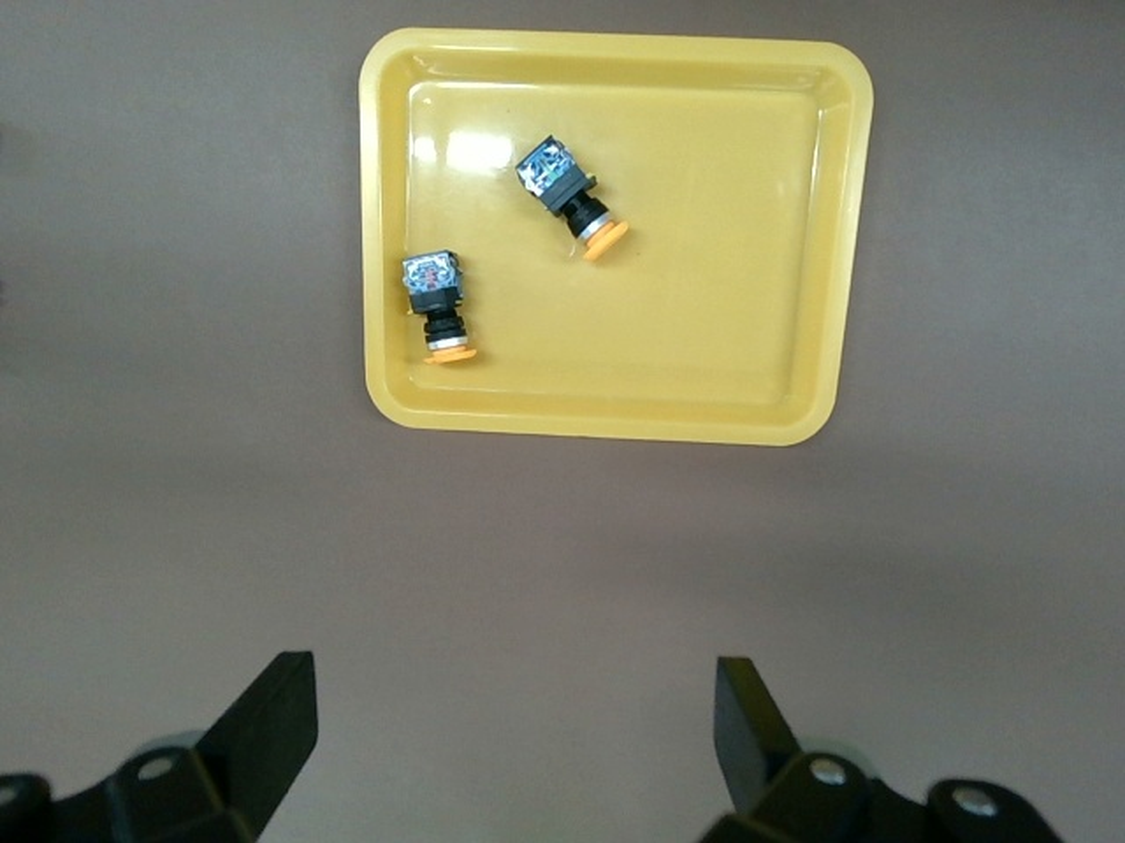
Operator: Does the yellow tray at pixel (700, 334) surpass 50 cm in width?
(a) Yes
(b) No
Robot: b
Operator: What is the distance between the camera and the yellow tray at pixel (700, 334)?
(a) 50.0 cm
(b) 23.8 cm
Robot: a
